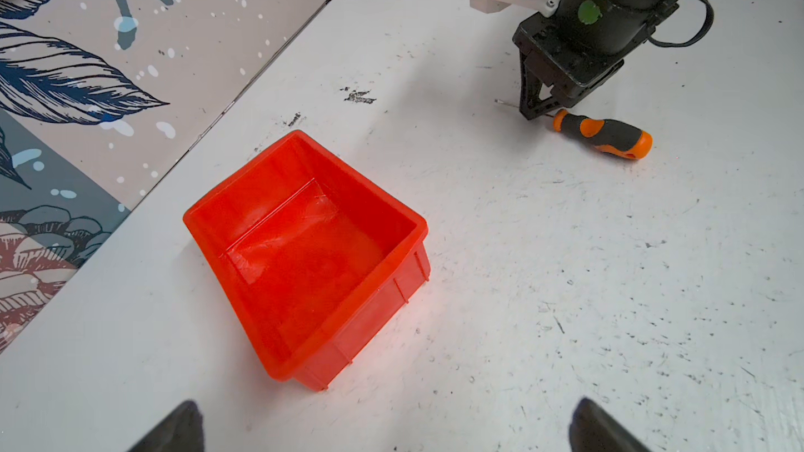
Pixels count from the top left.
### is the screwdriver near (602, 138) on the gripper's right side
yep

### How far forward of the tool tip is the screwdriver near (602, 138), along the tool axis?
23.9 cm

